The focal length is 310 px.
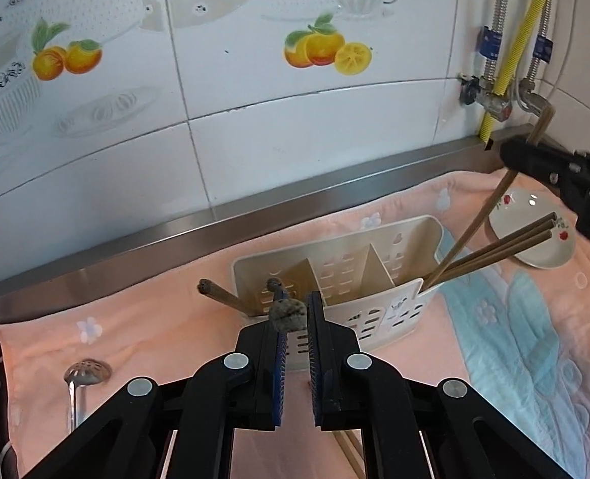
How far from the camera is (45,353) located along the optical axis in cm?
30.5

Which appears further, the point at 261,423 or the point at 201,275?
the point at 201,275

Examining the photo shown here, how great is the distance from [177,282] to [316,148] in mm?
221

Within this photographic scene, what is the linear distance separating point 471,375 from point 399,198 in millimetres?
254

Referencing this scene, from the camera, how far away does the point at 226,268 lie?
1.159ft

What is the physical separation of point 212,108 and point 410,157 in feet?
0.90

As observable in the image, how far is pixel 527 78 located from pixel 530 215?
0.796 ft

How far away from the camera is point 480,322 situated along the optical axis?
346 mm

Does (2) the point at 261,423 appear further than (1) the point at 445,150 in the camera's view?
No

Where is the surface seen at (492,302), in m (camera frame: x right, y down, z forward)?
(0.273, 0.092, 0.364)

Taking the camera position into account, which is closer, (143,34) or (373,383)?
(373,383)

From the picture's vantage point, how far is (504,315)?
34.8 centimetres

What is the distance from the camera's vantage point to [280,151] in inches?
12.88

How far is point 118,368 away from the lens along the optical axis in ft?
1.02

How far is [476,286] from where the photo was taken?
1.261ft

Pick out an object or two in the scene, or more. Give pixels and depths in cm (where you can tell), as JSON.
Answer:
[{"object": "pink towel", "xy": [132, 350], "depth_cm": 32.8}, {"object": "metal spoon", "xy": [84, 375], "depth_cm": 27.7}, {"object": "chopstick", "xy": [289, 310]}, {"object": "small plate", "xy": [519, 214], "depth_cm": 45.0}, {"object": "white caddy", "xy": [344, 284], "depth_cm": 31.3}]

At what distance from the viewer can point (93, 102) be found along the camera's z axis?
0.674ft

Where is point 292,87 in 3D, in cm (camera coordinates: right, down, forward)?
(-0.3, -14.8, 27.8)
